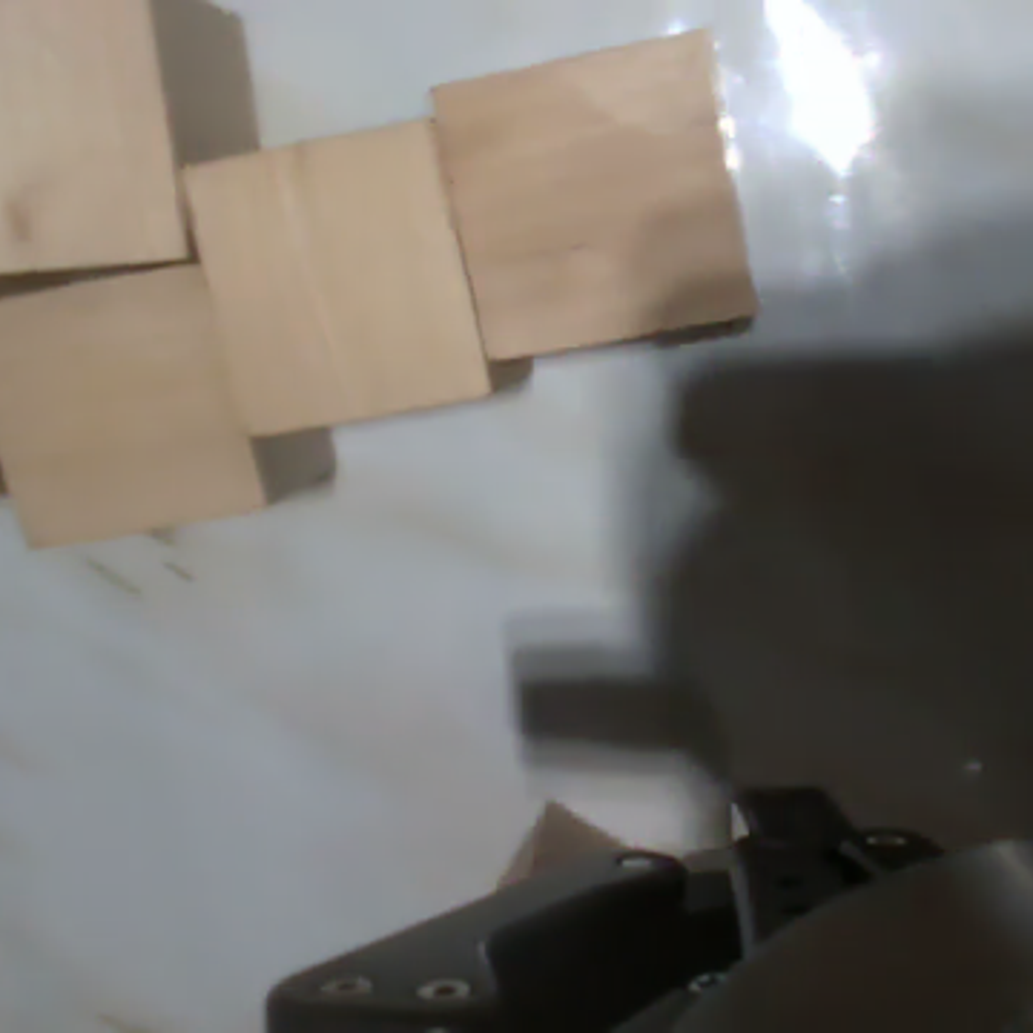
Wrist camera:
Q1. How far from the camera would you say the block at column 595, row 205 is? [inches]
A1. about 8.9 in

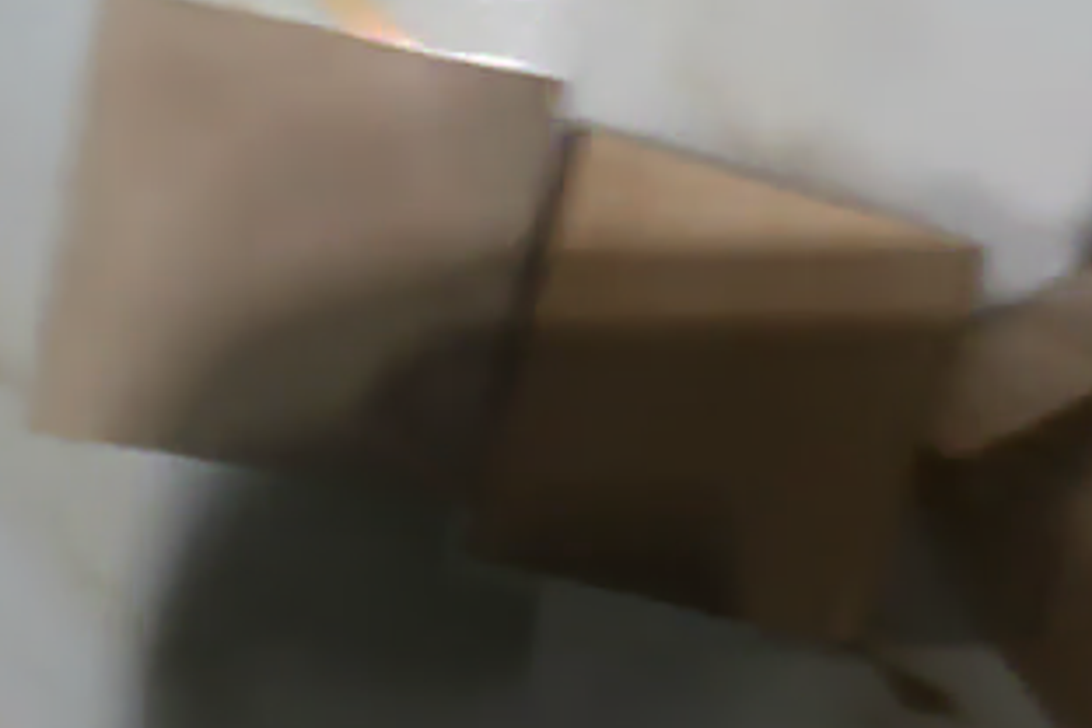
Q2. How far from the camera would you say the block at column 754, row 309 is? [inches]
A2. about 8.3 in

